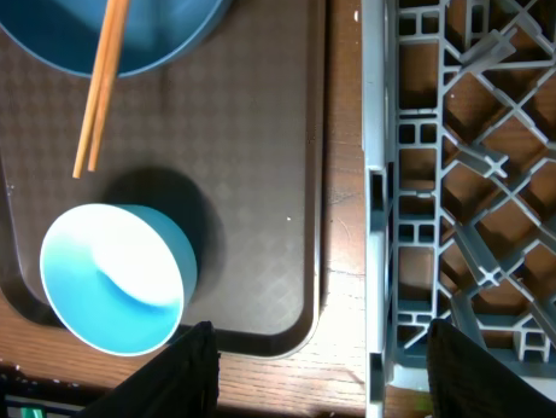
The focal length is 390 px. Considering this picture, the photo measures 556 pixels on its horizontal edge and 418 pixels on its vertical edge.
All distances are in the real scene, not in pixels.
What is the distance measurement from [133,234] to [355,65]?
22.2 cm

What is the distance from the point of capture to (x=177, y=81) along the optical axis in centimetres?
30.0

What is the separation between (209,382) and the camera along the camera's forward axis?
0.090 m

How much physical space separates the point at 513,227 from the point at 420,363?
0.379 ft

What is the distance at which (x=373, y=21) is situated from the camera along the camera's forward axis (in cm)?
16.2

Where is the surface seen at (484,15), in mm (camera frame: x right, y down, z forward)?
(123, -115, 221)

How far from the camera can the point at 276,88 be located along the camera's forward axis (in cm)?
28.0

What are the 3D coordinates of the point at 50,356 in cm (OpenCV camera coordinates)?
(-22.3, 14.6, 40.5)

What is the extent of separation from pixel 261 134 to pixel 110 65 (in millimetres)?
105

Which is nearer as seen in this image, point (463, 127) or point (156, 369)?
point (156, 369)

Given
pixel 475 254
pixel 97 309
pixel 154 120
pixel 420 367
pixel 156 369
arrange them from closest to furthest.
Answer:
pixel 156 369, pixel 475 254, pixel 420 367, pixel 154 120, pixel 97 309

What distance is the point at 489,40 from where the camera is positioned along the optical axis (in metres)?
0.173

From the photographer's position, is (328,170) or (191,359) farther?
(328,170)

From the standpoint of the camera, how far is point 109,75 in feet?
0.832

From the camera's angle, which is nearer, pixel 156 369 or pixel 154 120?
pixel 156 369

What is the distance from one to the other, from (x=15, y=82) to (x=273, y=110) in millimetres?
221

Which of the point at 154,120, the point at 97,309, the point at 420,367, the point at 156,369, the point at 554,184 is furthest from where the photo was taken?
the point at 97,309

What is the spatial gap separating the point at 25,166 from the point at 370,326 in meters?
0.323

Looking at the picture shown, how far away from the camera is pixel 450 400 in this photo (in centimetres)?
7.8

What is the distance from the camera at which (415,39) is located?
0.234 metres

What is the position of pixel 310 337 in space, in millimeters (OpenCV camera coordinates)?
(26, 99, 301)

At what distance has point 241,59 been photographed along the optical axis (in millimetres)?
282

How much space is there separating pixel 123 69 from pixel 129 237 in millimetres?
137
